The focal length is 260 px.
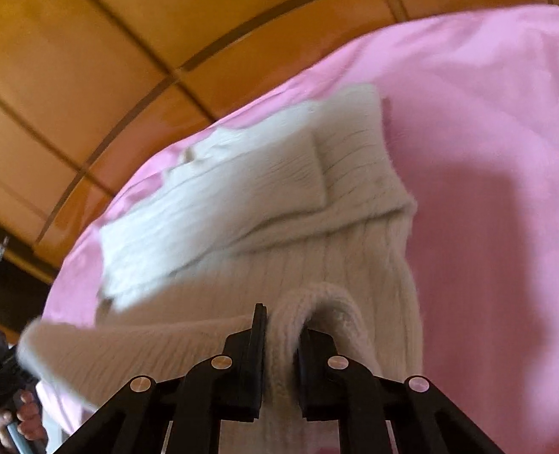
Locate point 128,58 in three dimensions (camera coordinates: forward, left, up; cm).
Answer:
(35.0, 27.1, 31.3)

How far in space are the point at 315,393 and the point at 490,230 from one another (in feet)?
0.50

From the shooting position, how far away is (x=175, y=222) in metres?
0.27

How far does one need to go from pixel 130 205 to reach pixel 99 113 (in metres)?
0.22

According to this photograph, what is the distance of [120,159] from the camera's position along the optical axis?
0.54m

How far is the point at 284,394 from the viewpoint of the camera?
0.271ft

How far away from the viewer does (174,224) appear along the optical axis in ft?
0.89

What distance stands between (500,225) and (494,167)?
0.174 feet

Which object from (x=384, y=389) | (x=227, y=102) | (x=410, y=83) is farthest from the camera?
(x=227, y=102)

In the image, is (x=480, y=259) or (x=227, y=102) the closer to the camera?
(x=480, y=259)

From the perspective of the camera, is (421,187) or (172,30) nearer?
(421,187)

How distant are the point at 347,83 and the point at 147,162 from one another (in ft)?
1.40

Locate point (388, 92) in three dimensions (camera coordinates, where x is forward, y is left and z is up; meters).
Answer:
(0.254, -0.123, 0.154)

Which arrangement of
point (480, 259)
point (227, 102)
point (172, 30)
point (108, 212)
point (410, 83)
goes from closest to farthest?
point (480, 259) → point (410, 83) → point (172, 30) → point (227, 102) → point (108, 212)

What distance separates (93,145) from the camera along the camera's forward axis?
0.49 m

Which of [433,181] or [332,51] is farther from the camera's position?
[332,51]

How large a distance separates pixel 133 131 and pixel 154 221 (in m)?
0.31

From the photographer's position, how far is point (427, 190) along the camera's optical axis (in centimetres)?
17.4

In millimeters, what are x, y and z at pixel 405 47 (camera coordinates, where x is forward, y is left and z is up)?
(276, -175, 255)

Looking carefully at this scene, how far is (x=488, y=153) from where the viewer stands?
15.7 cm

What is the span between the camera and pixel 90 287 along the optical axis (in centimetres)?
40.8

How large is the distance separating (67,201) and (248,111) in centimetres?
64.6

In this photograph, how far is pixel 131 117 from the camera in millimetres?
452
